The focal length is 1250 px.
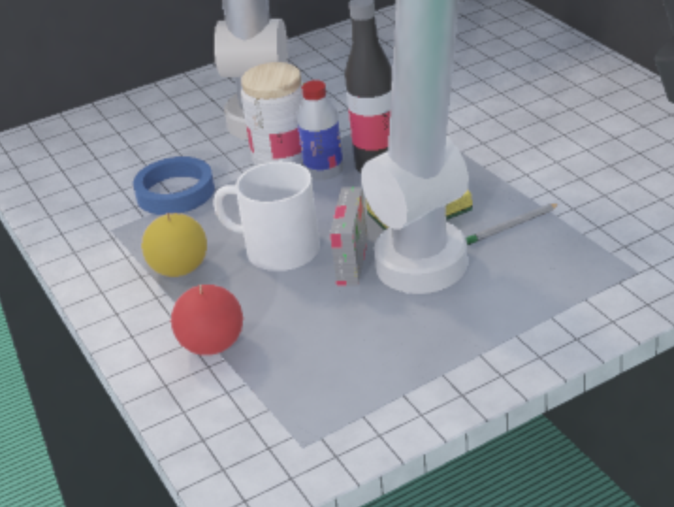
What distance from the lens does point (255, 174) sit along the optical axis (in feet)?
4.840

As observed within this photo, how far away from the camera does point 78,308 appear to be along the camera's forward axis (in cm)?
144.9

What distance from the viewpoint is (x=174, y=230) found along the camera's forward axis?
1435 millimetres

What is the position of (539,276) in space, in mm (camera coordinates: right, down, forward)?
(228, 26, 1404)

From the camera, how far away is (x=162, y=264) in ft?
4.721

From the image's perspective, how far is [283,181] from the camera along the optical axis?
149.0cm

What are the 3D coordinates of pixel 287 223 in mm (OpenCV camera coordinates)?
(-56, -34, 1427)

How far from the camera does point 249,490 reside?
3.912 feet

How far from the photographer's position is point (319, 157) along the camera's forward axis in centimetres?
159.1

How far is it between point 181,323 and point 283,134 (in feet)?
1.220

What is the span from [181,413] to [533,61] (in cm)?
82.1

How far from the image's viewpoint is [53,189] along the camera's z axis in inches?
65.41

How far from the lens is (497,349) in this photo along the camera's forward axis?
1313 millimetres

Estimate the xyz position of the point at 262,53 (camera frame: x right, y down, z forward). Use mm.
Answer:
(-98, -262, 1639)
